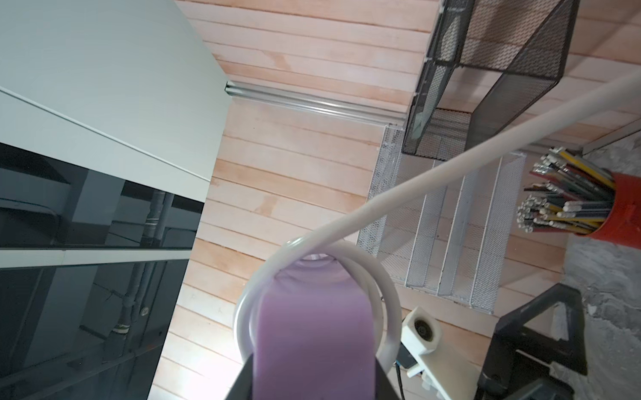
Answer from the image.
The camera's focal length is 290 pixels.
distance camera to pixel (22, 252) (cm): 144
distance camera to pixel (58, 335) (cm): 195
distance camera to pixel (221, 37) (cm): 70
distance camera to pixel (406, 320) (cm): 26
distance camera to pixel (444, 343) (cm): 26
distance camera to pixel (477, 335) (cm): 68
